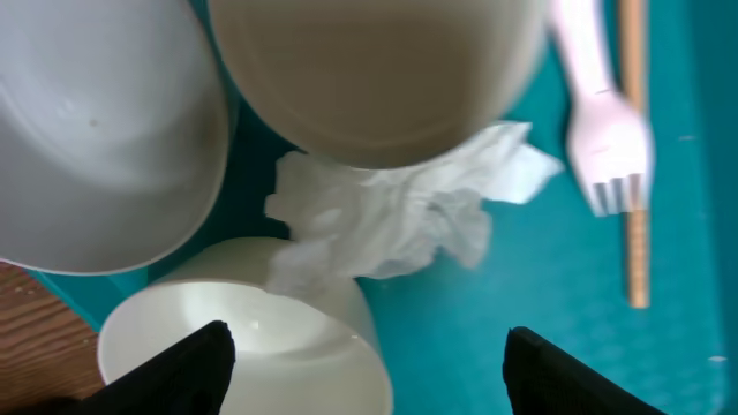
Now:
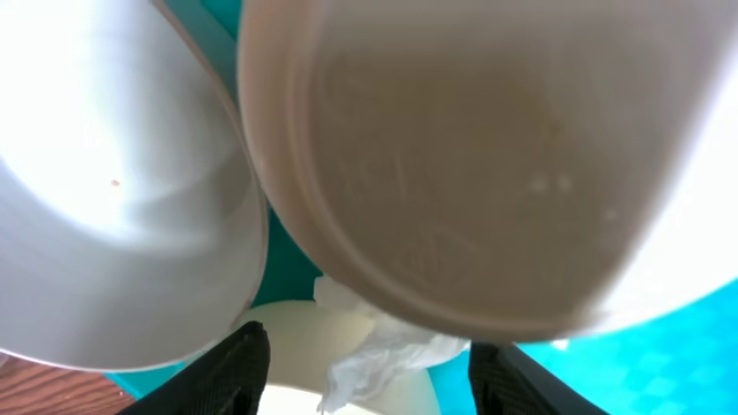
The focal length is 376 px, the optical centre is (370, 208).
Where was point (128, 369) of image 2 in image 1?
[101, 271]
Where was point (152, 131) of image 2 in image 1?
[130, 77]
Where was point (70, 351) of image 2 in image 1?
[49, 258]
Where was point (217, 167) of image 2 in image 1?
[185, 111]
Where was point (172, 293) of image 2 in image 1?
[141, 217]
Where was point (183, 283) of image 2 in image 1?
[152, 209]
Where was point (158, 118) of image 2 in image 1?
[135, 65]
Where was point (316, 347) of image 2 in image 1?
[264, 261]
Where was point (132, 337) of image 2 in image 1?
[104, 249]
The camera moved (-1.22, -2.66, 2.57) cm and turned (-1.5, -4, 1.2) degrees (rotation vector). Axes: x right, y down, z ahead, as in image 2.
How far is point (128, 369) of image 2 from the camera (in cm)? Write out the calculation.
Same point in image 1: (101, 271)
Lens distortion: small
With the camera's turn undone = (101, 271) rotated by (1.5, 4, -1.2) degrees = (141, 263)
Parallax in y = 263 - 369 = -106 px
Pixels from centre = 263 - 208 = 55 px
Depth = (focal length * move down - pixels from centre * move ahead) / parallax = (376 * (-2.66) - 55 * 2.57) / (-106) = (-1000.16 - 141.35) / (-106) = -1141.51 / (-106) = 10.8 cm
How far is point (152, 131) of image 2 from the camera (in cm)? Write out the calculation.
Same point in image 1: (130, 77)
Lens distortion: small
With the camera's turn undone = (130, 77) rotated by (1.5, 4, -1.2) degrees = (161, 76)
Parallax in y = 76 - 131 = -55 px
Pixels from centre = 76 - 208 = -132 px
Depth = (focal length * move down - pixels from centre * move ahead) / parallax = (376 * (-2.66) - (-132) * 2.57) / (-55) = (-1000.16 - (-339.24)) / (-55) = -660.92 / (-55) = 12.0 cm
